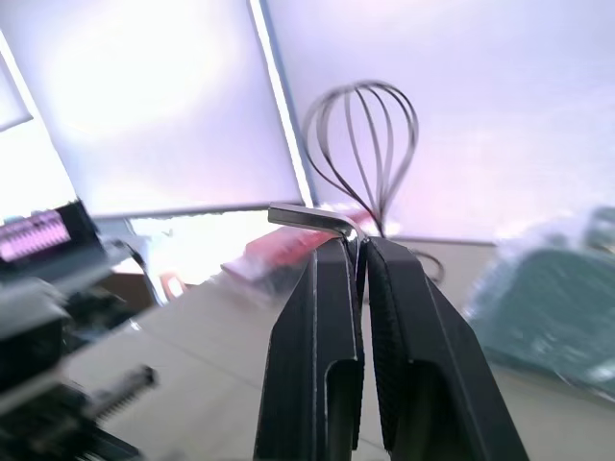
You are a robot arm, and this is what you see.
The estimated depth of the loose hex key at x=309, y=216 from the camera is 0.106 m.
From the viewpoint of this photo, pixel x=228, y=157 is 1.031 m away.
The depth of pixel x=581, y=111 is 0.533 m.
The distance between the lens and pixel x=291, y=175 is 0.936 m.
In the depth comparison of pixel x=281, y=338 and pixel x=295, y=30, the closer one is pixel x=281, y=338.
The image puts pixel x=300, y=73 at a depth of 0.817 m.
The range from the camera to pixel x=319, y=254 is 0.087 m.
